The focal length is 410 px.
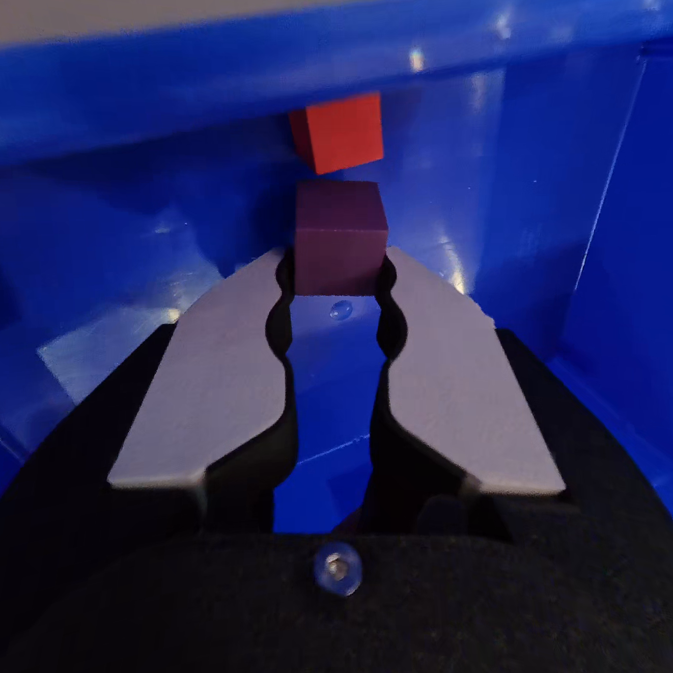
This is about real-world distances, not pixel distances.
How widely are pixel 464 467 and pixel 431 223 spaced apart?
0.113 m

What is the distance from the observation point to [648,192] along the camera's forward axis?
16.4cm

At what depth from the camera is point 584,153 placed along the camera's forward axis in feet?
0.532

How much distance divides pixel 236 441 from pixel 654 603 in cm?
5.9

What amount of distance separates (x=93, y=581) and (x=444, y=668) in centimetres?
4.0

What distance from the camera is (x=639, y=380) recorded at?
0.207 meters

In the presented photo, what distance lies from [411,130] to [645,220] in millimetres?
114

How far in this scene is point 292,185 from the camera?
129mm

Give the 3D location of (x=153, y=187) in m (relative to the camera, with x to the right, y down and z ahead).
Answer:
(-0.053, -0.045, 0.114)

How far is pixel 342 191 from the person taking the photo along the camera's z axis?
118 mm

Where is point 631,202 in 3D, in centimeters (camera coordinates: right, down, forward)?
(12.8, -6.0, 17.2)

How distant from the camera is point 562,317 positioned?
0.755 feet

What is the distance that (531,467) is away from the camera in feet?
0.224

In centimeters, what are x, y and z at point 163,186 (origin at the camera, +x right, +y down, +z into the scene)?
(-5.1, -4.5, 11.5)

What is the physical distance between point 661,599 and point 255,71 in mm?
80

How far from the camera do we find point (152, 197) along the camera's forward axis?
11.6cm

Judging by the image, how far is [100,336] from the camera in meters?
0.139

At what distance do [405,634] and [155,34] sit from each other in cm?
7.1
